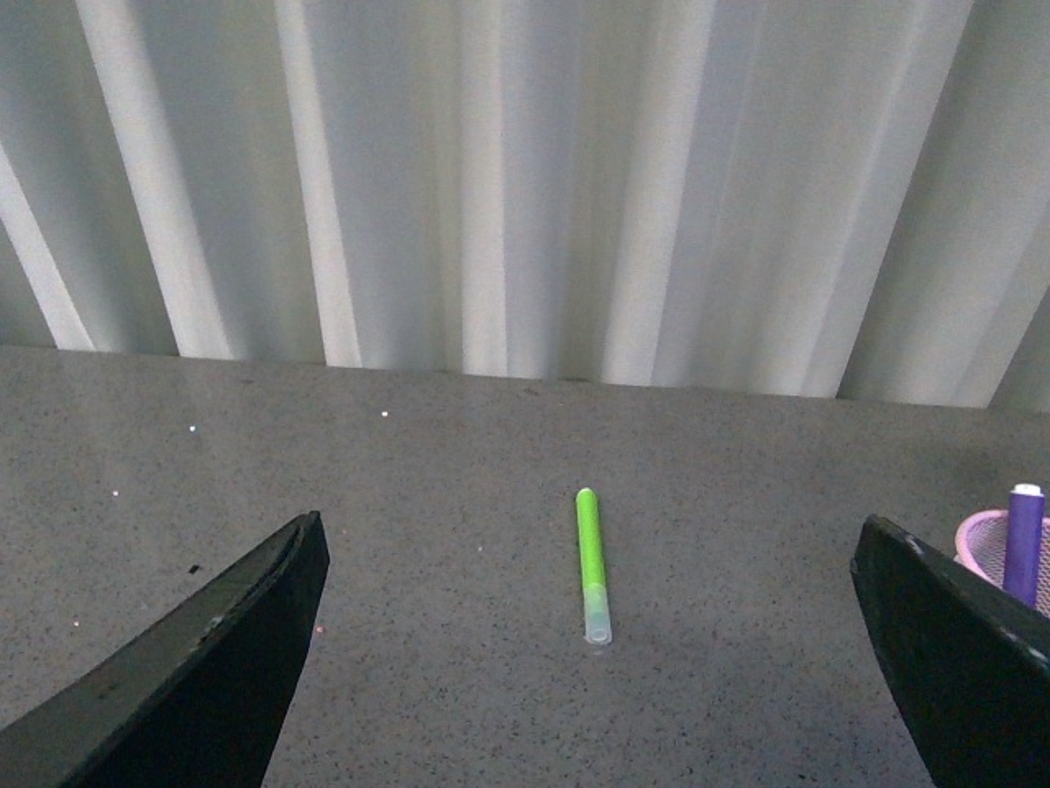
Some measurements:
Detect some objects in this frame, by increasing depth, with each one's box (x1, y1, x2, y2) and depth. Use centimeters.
- purple marker: [1002, 484, 1045, 607], 36.4 cm
- pink basket: [955, 511, 1050, 617], 36.9 cm
- green marker: [576, 488, 612, 645], 42.9 cm

